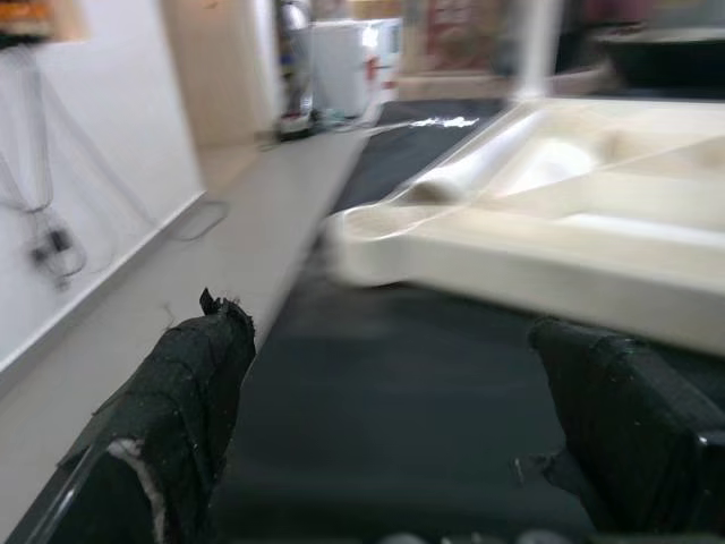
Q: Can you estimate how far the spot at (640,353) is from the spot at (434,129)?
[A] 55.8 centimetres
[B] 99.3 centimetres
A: A
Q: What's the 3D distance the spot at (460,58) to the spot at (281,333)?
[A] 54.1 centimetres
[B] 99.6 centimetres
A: B
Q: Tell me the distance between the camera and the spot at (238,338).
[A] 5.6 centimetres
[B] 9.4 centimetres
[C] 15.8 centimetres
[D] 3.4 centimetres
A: B
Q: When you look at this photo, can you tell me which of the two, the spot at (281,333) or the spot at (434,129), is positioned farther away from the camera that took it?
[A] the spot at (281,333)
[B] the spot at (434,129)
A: B
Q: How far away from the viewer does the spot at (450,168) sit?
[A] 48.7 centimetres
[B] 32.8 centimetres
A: B
